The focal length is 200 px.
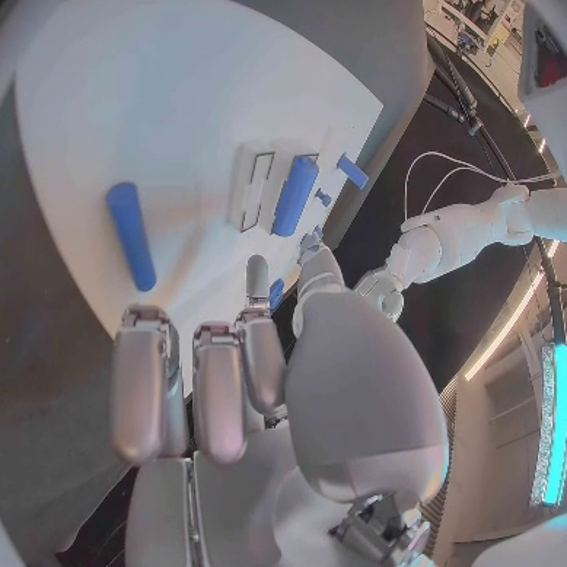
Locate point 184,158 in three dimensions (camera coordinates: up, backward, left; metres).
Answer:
(0.053, -0.089, 0.051)

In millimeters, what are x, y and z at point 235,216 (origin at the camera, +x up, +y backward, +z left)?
(42, -148, 37)

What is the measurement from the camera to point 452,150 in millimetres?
455

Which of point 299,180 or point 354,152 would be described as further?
point 354,152

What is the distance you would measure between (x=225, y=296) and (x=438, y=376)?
1318mm

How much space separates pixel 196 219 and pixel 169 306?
65mm

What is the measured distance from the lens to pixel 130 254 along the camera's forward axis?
0.079 m

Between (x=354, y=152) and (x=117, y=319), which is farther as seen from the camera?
(x=354, y=152)

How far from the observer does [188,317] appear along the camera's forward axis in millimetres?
180

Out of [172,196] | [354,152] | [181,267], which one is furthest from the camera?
[354,152]

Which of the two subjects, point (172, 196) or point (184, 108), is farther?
point (172, 196)

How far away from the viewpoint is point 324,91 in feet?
0.451

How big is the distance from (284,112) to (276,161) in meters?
0.031

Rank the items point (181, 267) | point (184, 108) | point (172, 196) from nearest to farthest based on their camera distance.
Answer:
1. point (184, 108)
2. point (172, 196)
3. point (181, 267)

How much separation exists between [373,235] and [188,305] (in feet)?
2.411

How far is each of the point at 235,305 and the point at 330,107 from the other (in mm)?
220

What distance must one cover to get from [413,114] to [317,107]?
0.583 m

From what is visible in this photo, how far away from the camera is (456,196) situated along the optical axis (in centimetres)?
49.2

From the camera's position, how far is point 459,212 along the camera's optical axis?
0.309 m

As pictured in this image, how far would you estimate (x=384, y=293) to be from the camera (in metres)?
0.379

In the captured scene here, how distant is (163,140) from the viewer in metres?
0.074

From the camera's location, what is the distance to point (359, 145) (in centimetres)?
27.3

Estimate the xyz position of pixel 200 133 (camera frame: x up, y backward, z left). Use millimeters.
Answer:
(63, -87, 43)
